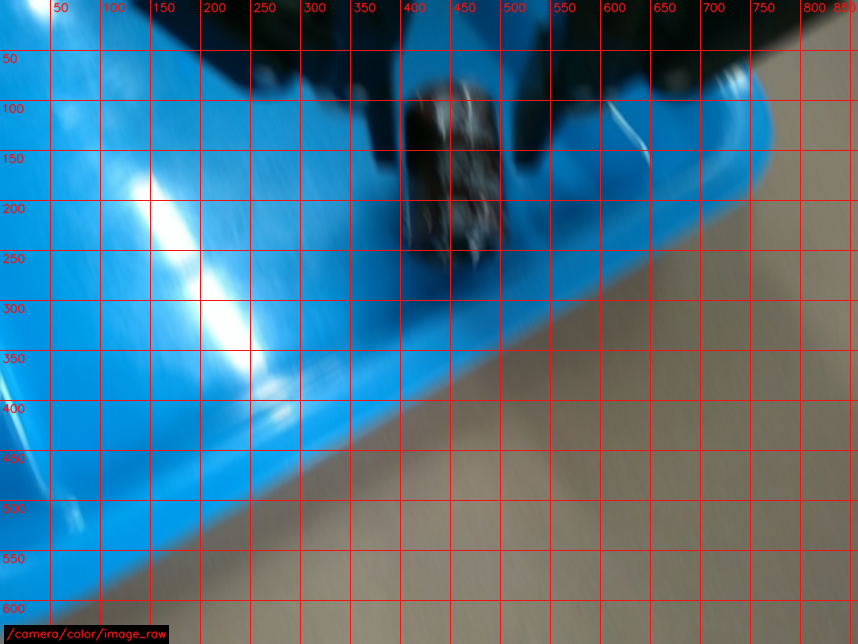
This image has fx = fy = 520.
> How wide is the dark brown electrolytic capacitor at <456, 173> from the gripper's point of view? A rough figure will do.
3 cm.
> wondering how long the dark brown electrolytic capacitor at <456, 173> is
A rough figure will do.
5 cm.
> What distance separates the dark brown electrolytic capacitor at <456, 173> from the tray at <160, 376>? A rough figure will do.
10 cm.
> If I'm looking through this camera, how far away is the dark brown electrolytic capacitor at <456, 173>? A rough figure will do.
13 cm.
